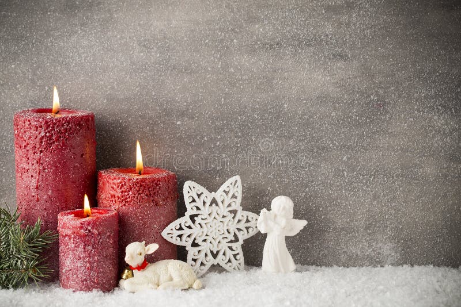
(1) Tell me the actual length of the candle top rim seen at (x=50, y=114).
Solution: 67 mm
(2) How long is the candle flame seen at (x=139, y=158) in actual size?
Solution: 30 mm
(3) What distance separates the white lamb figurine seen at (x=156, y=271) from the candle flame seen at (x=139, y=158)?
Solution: 99 mm
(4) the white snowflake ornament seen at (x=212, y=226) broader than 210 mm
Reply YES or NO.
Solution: NO
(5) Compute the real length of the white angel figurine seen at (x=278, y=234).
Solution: 66 mm
